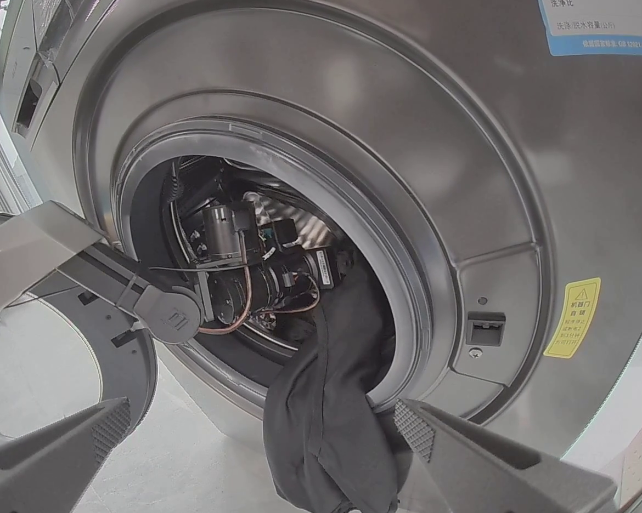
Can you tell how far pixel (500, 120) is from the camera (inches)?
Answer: 3.8 in.
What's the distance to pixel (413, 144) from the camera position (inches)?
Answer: 4.8 in.
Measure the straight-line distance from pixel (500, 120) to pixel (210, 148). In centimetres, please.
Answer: 14.7 cm.
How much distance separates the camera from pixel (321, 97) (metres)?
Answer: 0.123 m.
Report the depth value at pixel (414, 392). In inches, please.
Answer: 8.4 in.
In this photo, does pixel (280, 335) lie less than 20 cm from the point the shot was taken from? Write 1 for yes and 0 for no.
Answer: 0
